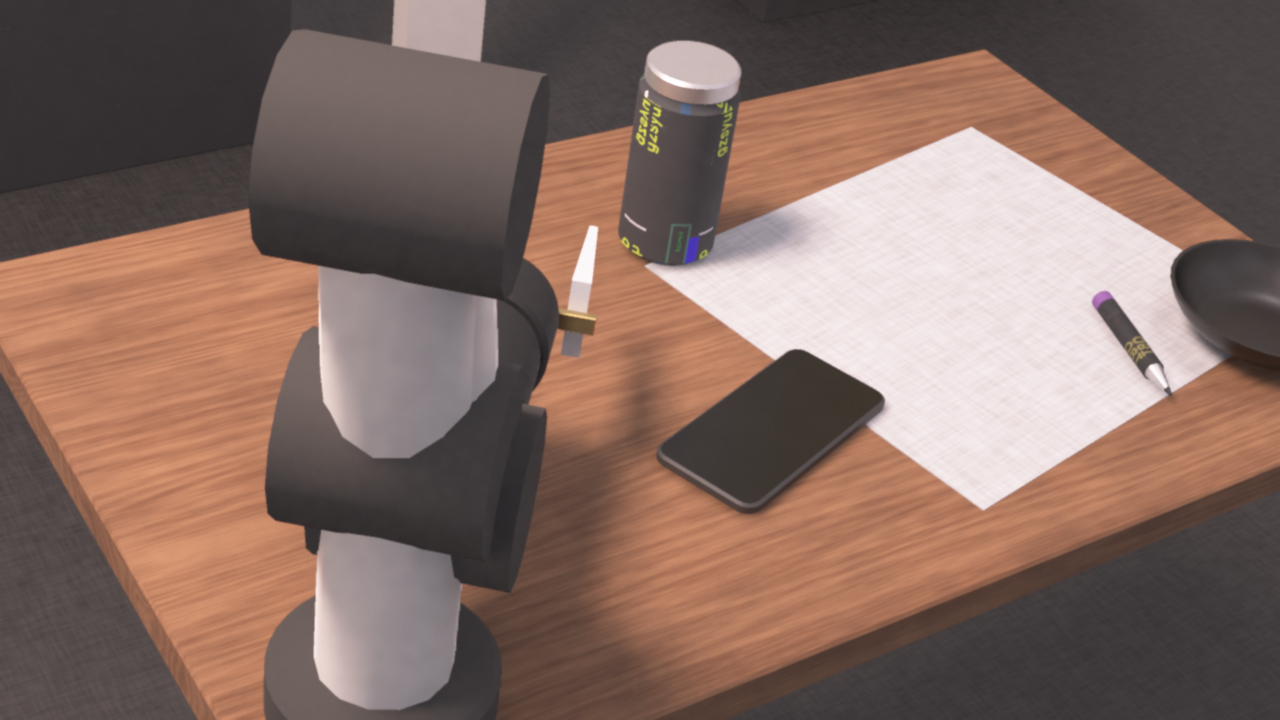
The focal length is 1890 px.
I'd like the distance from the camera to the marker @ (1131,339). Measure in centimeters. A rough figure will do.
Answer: It's roughly 127 cm from the lens.
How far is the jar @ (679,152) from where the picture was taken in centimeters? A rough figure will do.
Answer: 123 cm, roughly.
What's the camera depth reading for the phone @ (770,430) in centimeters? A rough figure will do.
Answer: Roughly 115 cm from the viewpoint.
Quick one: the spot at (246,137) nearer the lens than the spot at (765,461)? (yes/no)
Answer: no
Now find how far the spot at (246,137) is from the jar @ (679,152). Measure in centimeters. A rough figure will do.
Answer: Looks like 162 cm.
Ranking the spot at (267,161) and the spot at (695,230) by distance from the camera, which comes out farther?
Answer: My answer is the spot at (695,230).
